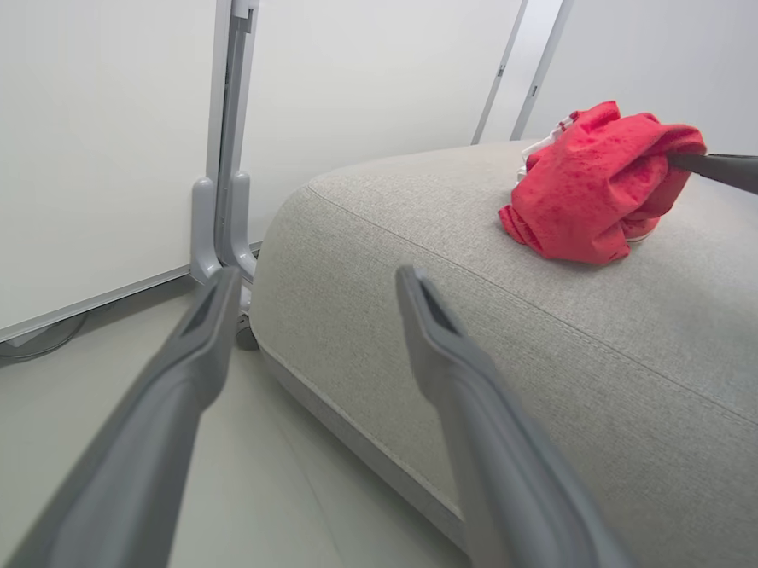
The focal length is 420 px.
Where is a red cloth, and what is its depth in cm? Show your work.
Pixel: (594, 194)
Edge pixels: (553, 257), (642, 113)
Size in pixels = √((642 - 553)² + (257 - 113)²) = 169 px
True size ≈ 13.2 cm
Distance from the camera = focal length × true size / size in pixels = 420 × 13.2 / 169 = 32.8 cm
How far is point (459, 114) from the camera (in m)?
1.325
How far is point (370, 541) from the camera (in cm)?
46.6
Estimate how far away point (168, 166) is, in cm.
62.6
